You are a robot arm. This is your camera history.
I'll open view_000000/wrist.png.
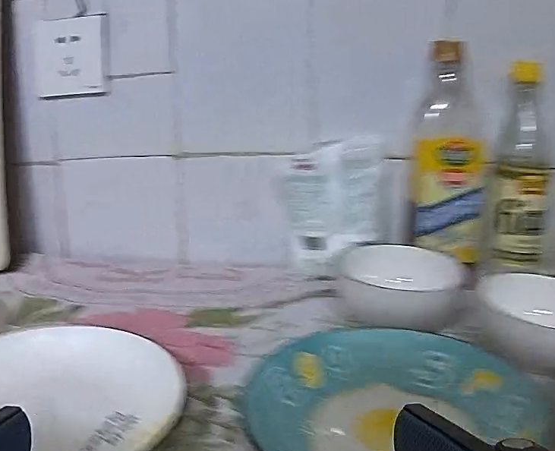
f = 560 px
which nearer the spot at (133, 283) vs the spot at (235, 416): The spot at (235, 416)
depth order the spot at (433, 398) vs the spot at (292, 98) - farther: The spot at (292, 98)
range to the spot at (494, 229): 58.7 cm
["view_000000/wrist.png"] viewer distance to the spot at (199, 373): 42.3 cm
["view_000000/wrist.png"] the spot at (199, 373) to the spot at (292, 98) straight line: 32.4 cm
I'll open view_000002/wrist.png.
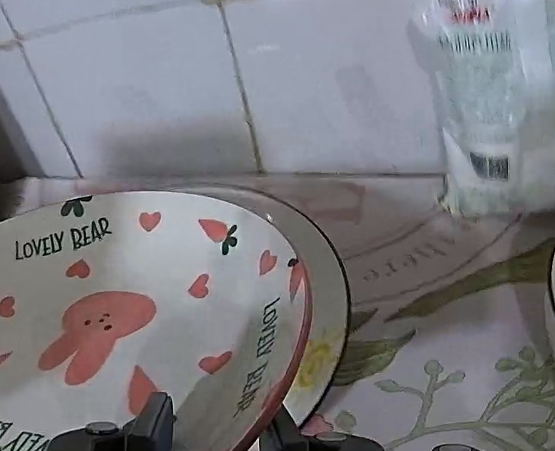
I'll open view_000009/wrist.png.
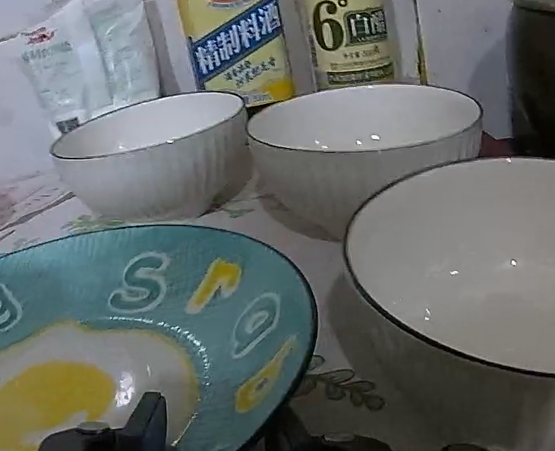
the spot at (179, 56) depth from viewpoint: 46.3 cm
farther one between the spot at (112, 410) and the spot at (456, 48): The spot at (456, 48)
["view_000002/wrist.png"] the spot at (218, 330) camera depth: 18.4 cm
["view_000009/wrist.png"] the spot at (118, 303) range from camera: 21.7 cm
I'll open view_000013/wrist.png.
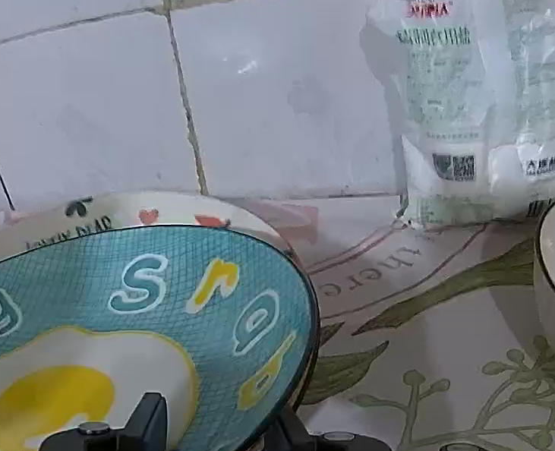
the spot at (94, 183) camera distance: 37.6 cm
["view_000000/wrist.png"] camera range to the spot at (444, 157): 55.6 cm
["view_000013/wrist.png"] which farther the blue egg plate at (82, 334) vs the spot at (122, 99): The spot at (122, 99)
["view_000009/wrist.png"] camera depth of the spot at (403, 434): 16.6 cm
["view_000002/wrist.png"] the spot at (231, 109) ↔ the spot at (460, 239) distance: 16.9 cm
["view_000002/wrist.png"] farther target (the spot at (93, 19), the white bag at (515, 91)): The spot at (93, 19)
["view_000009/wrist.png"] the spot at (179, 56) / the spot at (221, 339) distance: 33.9 cm
